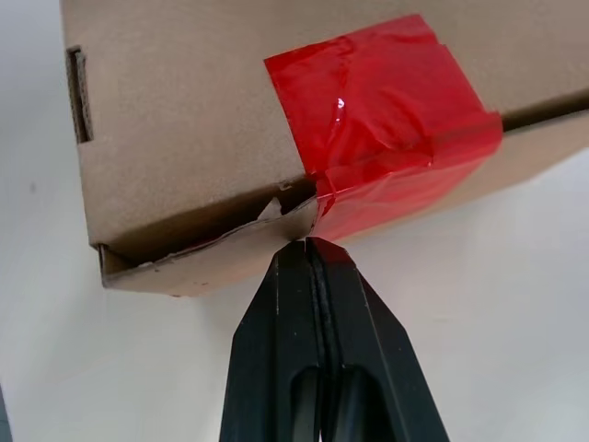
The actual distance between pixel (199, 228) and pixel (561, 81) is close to 3.5 in.
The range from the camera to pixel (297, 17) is 3.5 in.
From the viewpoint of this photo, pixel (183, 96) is 3.3 in away.
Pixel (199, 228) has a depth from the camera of 3.2 in.
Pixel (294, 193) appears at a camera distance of 3.0 in.
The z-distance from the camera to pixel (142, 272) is 3.2 in.
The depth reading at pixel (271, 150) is 3.0 in.
